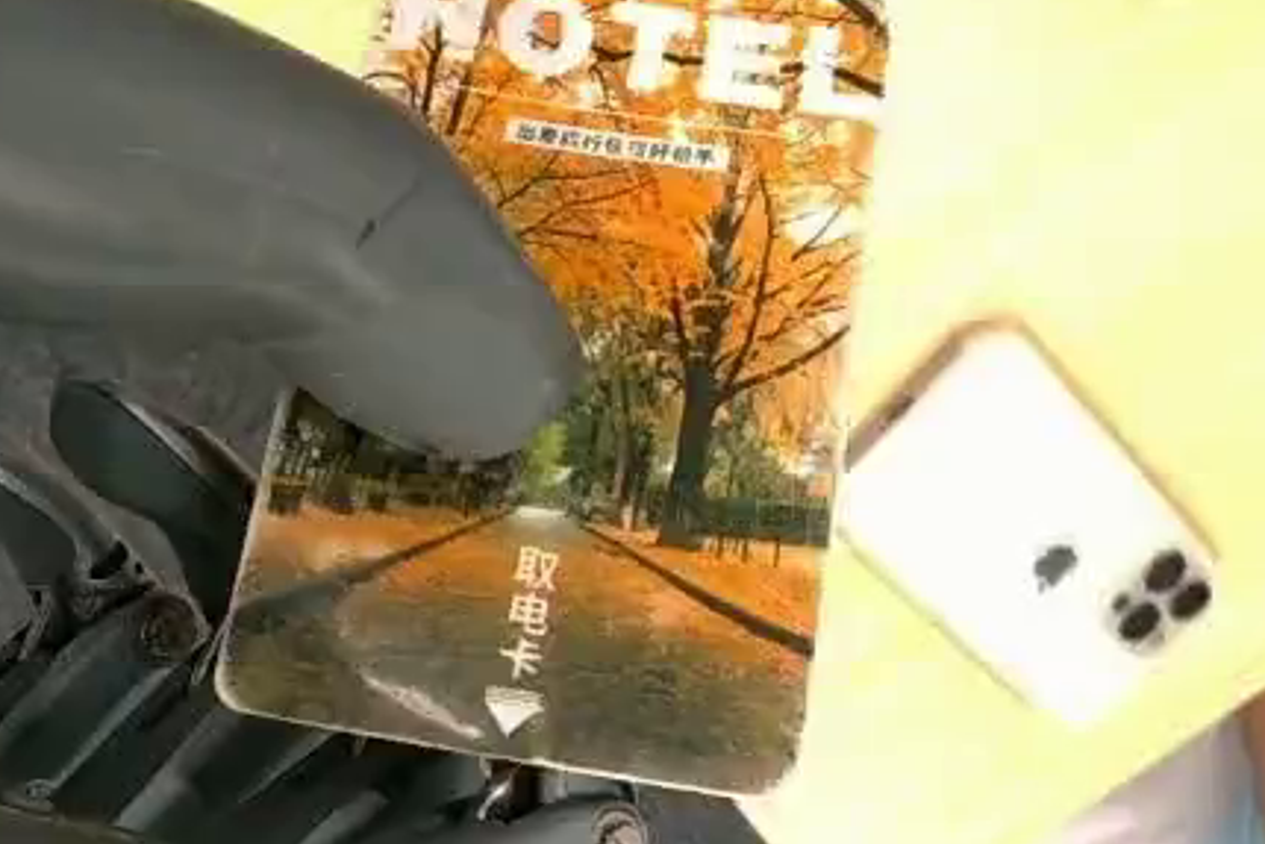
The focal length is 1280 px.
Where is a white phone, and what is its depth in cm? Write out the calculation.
Pixel: (1007, 516)
Endpoints: (936, 617), (1113, 441)
Span in pixels = sqrt((1113 - 936)^2 + (617 - 441)^2) = 250 px
Physical span: about 8.2 cm
Distance = focal length * physical span / span in pixels = 1280 * 8.2 / 250 = 42.0 cm
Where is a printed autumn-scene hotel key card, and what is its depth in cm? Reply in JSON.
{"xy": [436, 613], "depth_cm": 12.1}
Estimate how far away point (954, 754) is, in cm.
48.5
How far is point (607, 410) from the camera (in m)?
0.122
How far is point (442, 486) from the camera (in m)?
0.122
